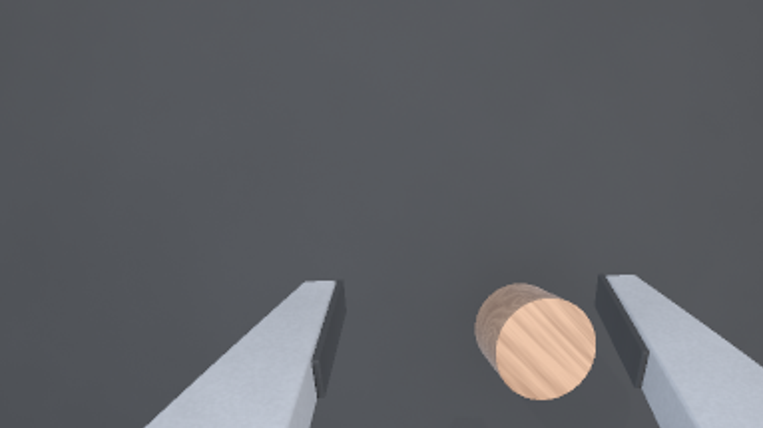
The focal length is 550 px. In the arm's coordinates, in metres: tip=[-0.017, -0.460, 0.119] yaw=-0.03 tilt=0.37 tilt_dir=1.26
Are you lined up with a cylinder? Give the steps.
Cylinder: pixel (534, 341)
Spot straight below the gripper: (443, 269)
Gap right in the picture ≈ 0.018 m
Gap up in the picture ≈ -0.014 m
Picture right, in the arm's axes = (cos(yaw), sin(yaw)) = (cos(-0.03), sin(-0.03)) = (1.000, -0.030)
Picture up, in the arm's axes = (-sin(yaw), cos(yaw)) = (0.030, 1.000)
Move = gap right * picture right + gap up * picture up = 0.018 * (1.000, -0.030) + (-0.014) * (0.030, 1.000) = (0.018, -0.015) m
New position = tip + move = (-0.017, -0.460) + (0.018, -0.015) = (0.001, -0.475) m
Length of the move = sqrt(0.018^2 + (-0.015)^2) = 0.023 m
Lined up (within 0.02 m)? 0.023 >= 0.02, so no
